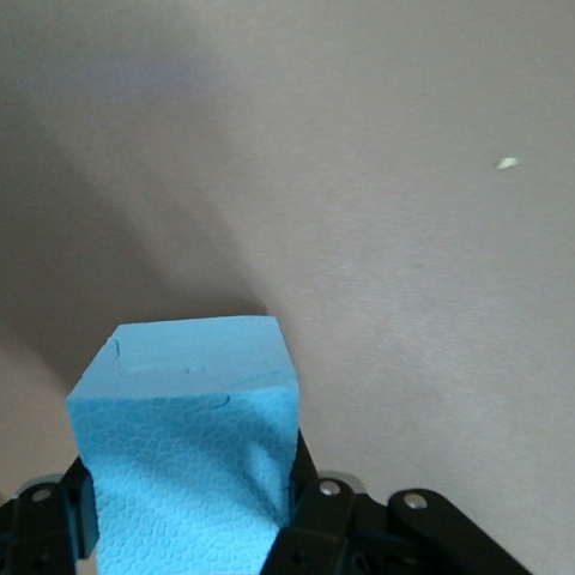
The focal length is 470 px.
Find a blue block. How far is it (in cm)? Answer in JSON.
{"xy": [183, 407], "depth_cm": 12.4}
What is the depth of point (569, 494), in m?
0.198
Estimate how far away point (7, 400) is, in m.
0.190
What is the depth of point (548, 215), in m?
0.174
